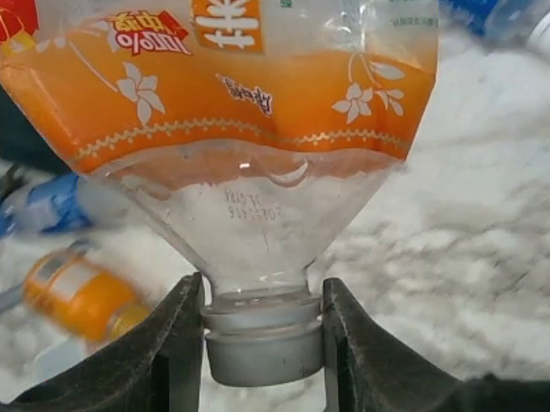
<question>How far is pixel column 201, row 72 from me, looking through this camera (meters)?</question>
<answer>Approximately 0.117 meters.</answer>
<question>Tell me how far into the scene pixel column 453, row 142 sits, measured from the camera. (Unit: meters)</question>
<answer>Approximately 0.380 meters.</answer>
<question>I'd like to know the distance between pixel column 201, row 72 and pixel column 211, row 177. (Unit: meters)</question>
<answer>Approximately 0.023 meters.</answer>
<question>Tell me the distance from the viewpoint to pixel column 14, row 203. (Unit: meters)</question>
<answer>Approximately 0.567 meters.</answer>
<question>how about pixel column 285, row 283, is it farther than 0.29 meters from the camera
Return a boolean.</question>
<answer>False</answer>
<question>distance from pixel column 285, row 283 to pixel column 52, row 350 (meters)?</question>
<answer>Approximately 0.446 meters.</answer>
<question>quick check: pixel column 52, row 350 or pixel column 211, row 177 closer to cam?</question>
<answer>Pixel column 211, row 177.</answer>
